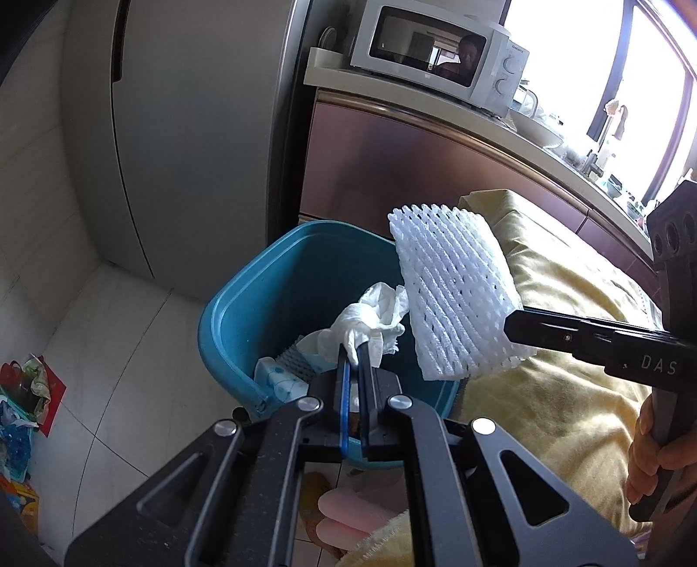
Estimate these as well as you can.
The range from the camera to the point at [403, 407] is 2.9 inches.
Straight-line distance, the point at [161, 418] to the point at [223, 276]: 19.7 inches.
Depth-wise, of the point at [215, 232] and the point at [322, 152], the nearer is the point at [322, 152].
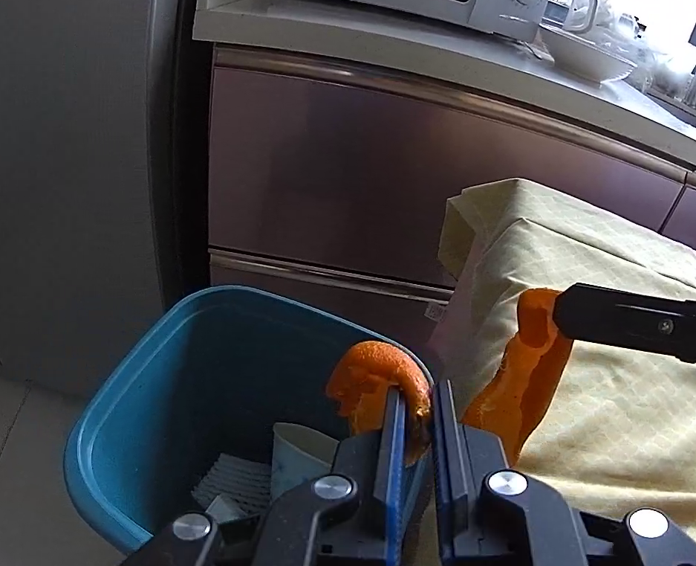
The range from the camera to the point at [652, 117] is 20.6 inches.
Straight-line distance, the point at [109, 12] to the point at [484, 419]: 21.1 inches.
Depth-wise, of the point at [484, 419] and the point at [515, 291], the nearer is the point at [484, 419].
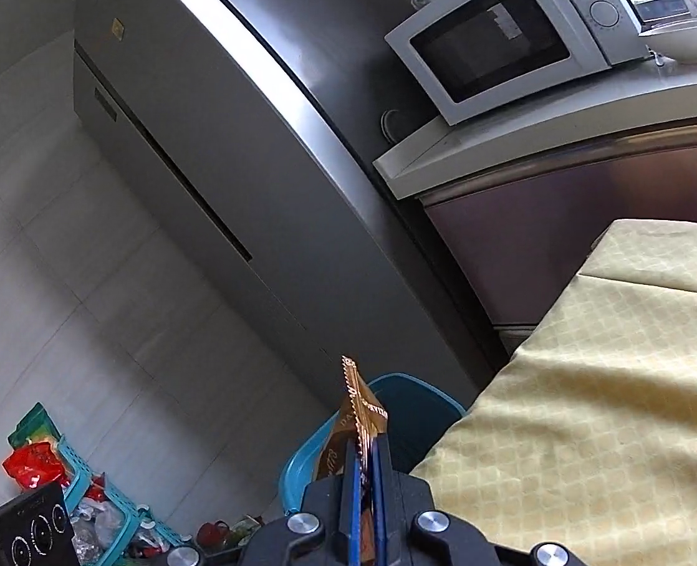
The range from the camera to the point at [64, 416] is 40.7 inches.
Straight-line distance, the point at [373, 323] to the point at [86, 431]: 43.6 inches.
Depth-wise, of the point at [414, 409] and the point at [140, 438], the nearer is the point at [414, 409].
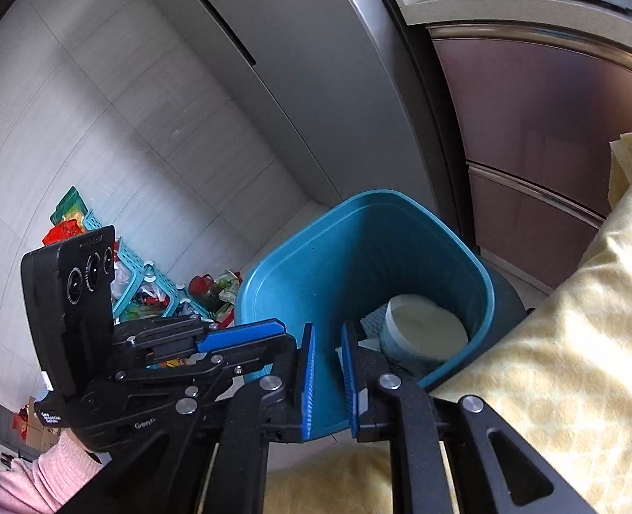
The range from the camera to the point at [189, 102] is 37.7 inches.
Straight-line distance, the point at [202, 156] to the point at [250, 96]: 14.4 inches.
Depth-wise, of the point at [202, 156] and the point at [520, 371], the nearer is the point at [520, 371].
